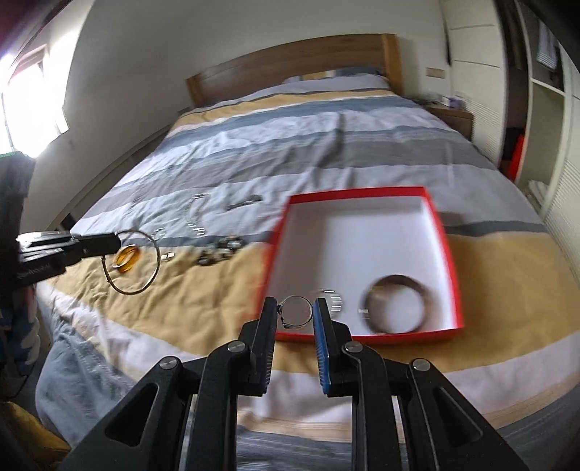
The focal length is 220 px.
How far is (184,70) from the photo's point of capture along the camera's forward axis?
1441 mm

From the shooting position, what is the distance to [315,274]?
0.276 meters

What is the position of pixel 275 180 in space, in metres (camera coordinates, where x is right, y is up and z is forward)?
(-0.041, 0.138, 0.452)

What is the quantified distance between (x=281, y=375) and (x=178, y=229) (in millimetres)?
362

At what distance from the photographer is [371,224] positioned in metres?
0.306

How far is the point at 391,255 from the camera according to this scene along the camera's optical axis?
0.263 meters

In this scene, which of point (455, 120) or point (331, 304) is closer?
point (331, 304)

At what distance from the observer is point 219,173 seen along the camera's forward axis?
571 mm

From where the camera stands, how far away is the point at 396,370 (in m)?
0.066

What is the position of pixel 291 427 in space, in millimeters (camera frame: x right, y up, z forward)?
(-3, -167, 157)

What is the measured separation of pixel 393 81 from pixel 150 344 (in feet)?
6.559

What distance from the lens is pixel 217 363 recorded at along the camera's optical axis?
66 mm

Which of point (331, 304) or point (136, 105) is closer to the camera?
point (331, 304)

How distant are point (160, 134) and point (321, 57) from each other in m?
1.731

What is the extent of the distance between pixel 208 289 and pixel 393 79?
1.883 metres

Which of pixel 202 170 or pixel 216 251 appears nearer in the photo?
pixel 216 251

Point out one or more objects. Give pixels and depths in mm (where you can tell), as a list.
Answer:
- orange ring [127,259]
- red box [355,192]: 304 mm
- silver chain [194,217]
- wooden headboard [290,65]: 1354 mm
- beaded bracelet [218,252]
- thin wire bangle [158,255]

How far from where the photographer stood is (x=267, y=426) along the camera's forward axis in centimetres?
16.2
